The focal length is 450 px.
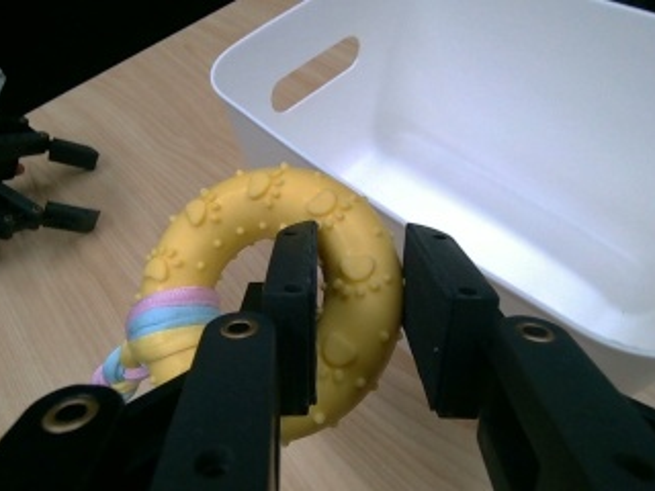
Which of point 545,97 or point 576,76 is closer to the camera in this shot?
point 576,76

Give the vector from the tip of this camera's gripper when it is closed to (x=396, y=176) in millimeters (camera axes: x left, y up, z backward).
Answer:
(-49, 63, -258)

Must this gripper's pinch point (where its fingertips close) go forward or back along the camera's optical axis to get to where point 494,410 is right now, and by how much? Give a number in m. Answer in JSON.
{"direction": "back", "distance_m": 0.040}

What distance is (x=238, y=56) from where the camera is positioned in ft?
0.83

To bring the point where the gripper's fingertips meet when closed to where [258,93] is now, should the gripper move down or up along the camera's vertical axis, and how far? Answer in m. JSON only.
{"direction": "up", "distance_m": 0.102}

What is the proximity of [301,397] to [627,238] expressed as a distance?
30.0 centimetres

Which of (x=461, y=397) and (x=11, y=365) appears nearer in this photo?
(x=461, y=397)

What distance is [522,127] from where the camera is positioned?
315mm

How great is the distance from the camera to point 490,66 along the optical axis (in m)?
0.31

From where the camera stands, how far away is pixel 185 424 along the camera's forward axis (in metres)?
0.05

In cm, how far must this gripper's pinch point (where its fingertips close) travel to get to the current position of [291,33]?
21.3

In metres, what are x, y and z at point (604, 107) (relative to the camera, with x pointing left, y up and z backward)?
(-0.165, 0.082, -0.264)

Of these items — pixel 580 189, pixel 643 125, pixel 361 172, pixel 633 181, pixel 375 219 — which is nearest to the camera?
pixel 375 219

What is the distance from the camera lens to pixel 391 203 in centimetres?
35.6

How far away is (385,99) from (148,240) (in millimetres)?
231

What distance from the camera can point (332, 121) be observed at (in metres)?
0.34

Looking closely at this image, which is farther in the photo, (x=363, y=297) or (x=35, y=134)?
(x=35, y=134)

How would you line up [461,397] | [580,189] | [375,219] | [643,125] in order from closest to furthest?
[461,397] < [375,219] < [643,125] < [580,189]

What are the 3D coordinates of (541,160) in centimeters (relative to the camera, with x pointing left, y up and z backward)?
(-15.3, 6.1, -31.8)

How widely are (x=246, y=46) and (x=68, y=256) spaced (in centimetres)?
24.3

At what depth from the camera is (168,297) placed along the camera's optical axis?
0.335ft

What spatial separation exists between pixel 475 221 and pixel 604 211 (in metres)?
0.08

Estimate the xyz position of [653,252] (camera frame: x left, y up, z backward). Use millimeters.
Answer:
(-210, -5, -286)

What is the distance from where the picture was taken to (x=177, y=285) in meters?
0.11

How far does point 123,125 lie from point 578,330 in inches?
18.39

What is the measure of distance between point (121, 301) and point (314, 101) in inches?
8.25

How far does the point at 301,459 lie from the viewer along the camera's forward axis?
0.854ft
